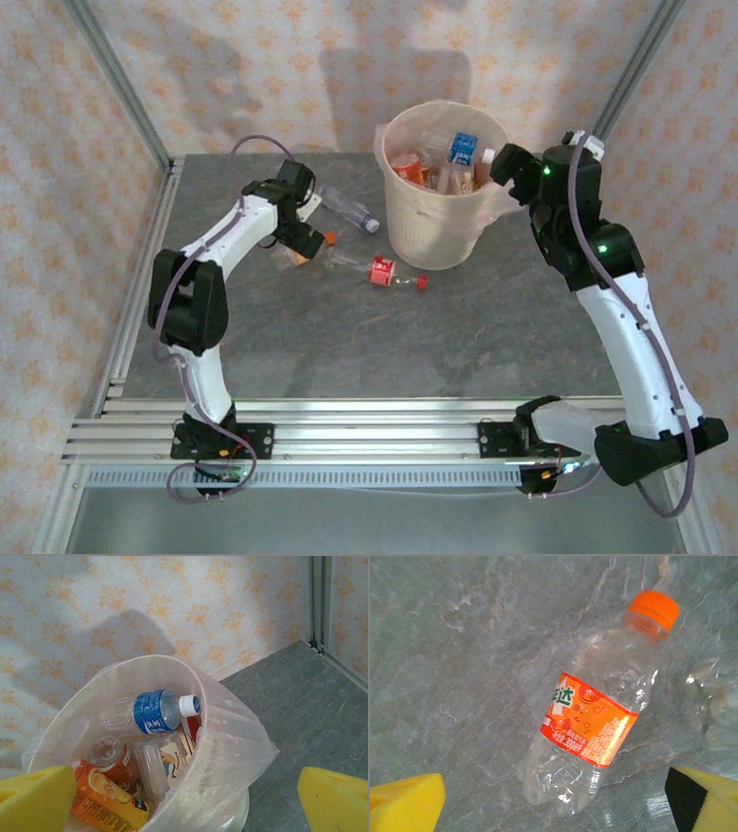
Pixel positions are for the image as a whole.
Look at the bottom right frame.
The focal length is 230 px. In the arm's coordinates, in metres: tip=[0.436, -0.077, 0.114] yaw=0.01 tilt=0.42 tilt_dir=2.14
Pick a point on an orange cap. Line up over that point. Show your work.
Orange cap: pixel (654, 608)
Where the gripper would land: (571, 745)
Gap right in the image: about 0.048 m
Gap up in the image: about 0.081 m
Image right, in the arm's axes = (cos(yaw), sin(yaw)) = (cos(0.01), sin(0.01)) = (1.000, 0.010)
Image up, in the arm's axes = (-sin(yaw), cos(yaw)) = (-0.010, 1.000)
Move = gap right * image right + gap up * image up = 0.048 * (1.000, 0.010) + 0.081 * (-0.010, 1.000) = (0.047, 0.081) m
Target = tip + move = (0.436, -0.077) + (0.047, 0.081) = (0.483, 0.004) m
Distance to move = sqrt(0.047^2 + 0.081^2) = 0.094 m
Lined up before the move (within 0.02 m)? 0.094 >= 0.02, so no
